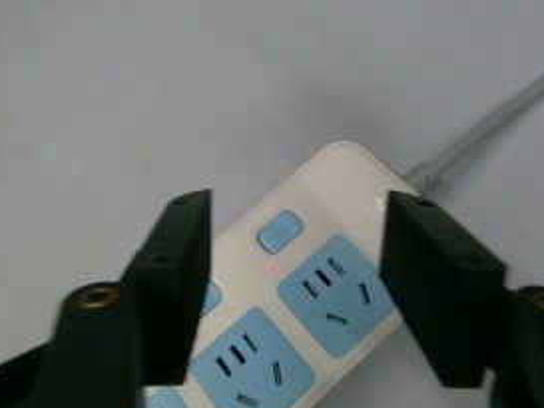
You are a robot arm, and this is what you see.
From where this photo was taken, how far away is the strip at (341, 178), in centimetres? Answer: About 17.9 centimetres.
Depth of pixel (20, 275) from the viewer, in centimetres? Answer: Somewhere near 21.4 centimetres.
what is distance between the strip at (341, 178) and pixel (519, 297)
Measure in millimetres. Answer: The distance is about 113 millimetres.
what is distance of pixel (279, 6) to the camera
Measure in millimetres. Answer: 255 millimetres from the camera.
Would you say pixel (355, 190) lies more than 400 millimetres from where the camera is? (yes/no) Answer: No
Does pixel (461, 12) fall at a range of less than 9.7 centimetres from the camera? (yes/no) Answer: No
